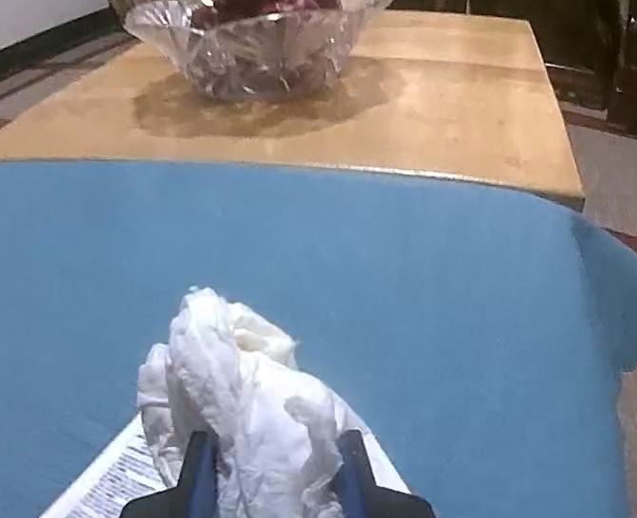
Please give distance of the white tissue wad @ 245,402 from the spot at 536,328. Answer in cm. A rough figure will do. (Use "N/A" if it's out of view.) Approximately 19 cm.
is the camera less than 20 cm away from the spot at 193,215 No.
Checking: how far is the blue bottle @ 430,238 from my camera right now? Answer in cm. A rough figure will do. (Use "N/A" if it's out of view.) N/A
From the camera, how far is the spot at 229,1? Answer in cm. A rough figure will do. Approximately 51 cm.
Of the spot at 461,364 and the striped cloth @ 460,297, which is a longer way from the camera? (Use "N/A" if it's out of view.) N/A
